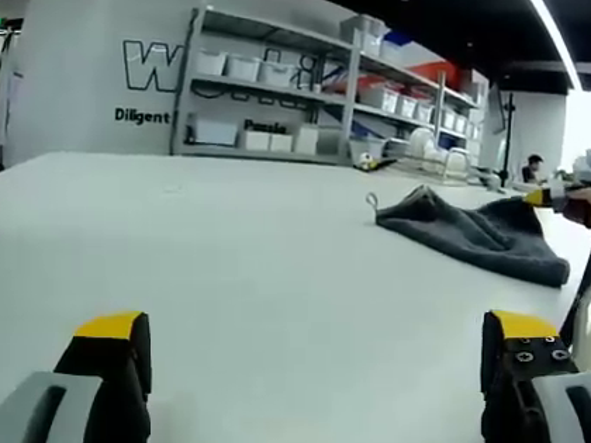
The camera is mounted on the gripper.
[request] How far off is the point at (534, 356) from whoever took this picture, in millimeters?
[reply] Roughly 68 mm.
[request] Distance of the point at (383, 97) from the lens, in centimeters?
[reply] Roughly 293.7 cm.
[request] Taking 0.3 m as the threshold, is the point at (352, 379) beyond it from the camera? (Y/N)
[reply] N.
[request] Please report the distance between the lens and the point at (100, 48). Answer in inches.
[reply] Roughly 73.9 in.
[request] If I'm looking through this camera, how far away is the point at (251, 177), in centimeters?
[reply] Roughly 81.2 cm.
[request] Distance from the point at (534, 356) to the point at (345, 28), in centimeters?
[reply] Roughly 345.9 cm.
